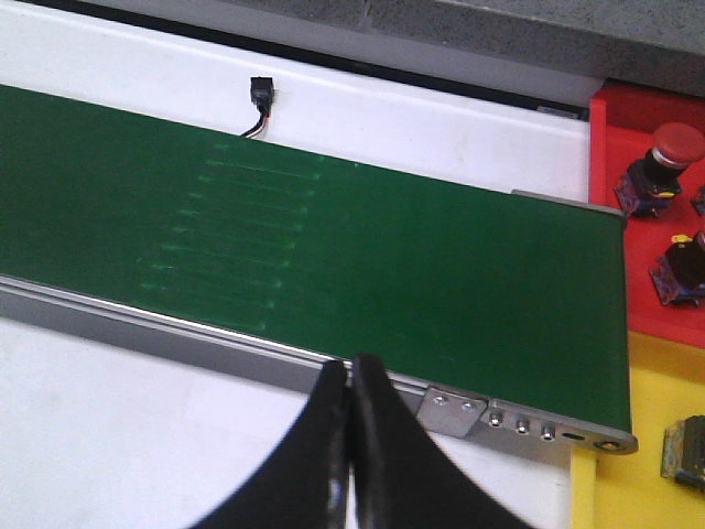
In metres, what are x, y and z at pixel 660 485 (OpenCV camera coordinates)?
(0.192, 0.144, 0.338)

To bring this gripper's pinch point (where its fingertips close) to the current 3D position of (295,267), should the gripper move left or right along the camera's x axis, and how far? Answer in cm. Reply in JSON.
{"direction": "left", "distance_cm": 3.6}

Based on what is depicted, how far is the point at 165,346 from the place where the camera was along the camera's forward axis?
35.1 cm

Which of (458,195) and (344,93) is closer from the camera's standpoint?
(458,195)

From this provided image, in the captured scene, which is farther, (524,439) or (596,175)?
(596,175)

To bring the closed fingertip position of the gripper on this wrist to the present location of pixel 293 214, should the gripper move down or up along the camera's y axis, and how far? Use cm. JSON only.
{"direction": "up", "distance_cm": 5.7}

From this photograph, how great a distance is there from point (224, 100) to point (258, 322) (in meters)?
0.282

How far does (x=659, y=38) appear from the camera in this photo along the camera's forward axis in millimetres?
437

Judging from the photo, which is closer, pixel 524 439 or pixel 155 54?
pixel 524 439

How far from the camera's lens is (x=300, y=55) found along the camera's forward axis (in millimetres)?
554

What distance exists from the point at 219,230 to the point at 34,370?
0.515 feet

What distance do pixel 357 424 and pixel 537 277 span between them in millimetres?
277

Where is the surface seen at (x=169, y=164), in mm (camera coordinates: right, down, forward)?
(-124, -60, 376)

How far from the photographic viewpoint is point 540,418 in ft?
0.949

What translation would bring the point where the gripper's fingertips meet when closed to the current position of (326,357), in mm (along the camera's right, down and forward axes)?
(-16, 27, 189)

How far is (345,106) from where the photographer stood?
0.519 m

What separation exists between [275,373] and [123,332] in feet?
0.332

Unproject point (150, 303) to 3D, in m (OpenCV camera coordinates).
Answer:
(-0.115, 0.030, 0.317)

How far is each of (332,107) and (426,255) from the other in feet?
0.758

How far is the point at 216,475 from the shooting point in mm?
334

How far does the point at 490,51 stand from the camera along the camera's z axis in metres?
0.479

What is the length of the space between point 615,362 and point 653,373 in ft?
0.306

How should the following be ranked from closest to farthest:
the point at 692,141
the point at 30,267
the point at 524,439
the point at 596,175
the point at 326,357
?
1. the point at 326,357
2. the point at 30,267
3. the point at 524,439
4. the point at 692,141
5. the point at 596,175

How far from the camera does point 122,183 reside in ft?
1.198

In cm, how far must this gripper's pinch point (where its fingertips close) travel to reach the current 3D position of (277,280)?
21.9

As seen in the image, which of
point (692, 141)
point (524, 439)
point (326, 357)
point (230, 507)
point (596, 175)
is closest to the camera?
point (230, 507)

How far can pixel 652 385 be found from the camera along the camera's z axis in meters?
0.374
